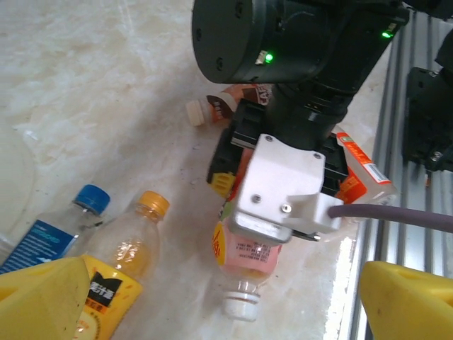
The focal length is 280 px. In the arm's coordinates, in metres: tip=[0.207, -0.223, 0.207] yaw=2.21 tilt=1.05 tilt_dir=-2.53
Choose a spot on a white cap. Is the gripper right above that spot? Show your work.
White cap: pixel (243, 304)
Going straight down, the gripper lands at: (212, 327)
Gap right in the picture: about 0.024 m
Gap up in the picture: about 0.014 m
Picture right, in the arm's axes = (cos(yaw), sin(yaw)) = (cos(2.21), sin(2.21)) = (-0.597, 0.803)
Picture up, in the arm's axes = (-sin(yaw), cos(yaw)) = (-0.803, -0.597)
Move = gap right * picture right + gap up * picture up = 0.024 * (-0.597, 0.803) + 0.014 * (-0.803, -0.597) = (-0.026, 0.011) m
Target = tip + move = (0.207, -0.223) + (-0.026, 0.011) = (0.181, -0.212) m
Distance to move = sqrt((-0.026)^2 + 0.011^2) = 0.028 m
Lined up (within 0.02 m)? 0.028 >= 0.02, so no
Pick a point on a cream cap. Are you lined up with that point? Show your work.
Cream cap: pixel (195, 112)
Going straight down, the gripper lands at: (212, 327)
Gap right in the picture: about -0.028 m
Gap up in the picture: about 0.240 m
Picture right, in the arm's axes = (cos(yaw), sin(yaw)) = (cos(2.21), sin(2.21)) = (-0.597, 0.803)
Picture up, in the arm's axes = (-sin(yaw), cos(yaw)) = (-0.803, -0.597)
Move = gap right * picture right + gap up * picture up = -0.028 * (-0.597, 0.803) + 0.240 * (-0.803, -0.597) = (-0.176, -0.166) m
Target = tip + move = (0.207, -0.223) + (-0.176, -0.166) = (0.031, -0.389) m
Distance to move = sqrt((-0.176)^2 + (-0.166)^2) = 0.242 m
Lined up (within 0.02 m)? 0.242 >= 0.02, so no
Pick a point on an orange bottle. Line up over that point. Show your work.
Orange bottle: pixel (128, 258)
Going straight down, the gripper lands at: (212, 327)
Gap right in the picture: about -0.074 m
Gap up in the picture: about 0.046 m
Picture right, in the arm's axes = (cos(yaw), sin(yaw)) = (cos(2.21), sin(2.21)) = (-0.597, 0.803)
Picture up, in the arm's axes = (-sin(yaw), cos(yaw)) = (-0.803, -0.597)
Move = gap right * picture right + gap up * picture up = -0.074 * (-0.597, 0.803) + 0.046 * (-0.803, -0.597) = (0.007, -0.087) m
Target = tip + move = (0.207, -0.223) + (0.007, -0.087) = (0.214, -0.310) m
Distance to move = sqrt(0.007^2 + (-0.087)^2) = 0.087 m
Already lined up (within 0.02 m)? 0.087 >= 0.02, so no
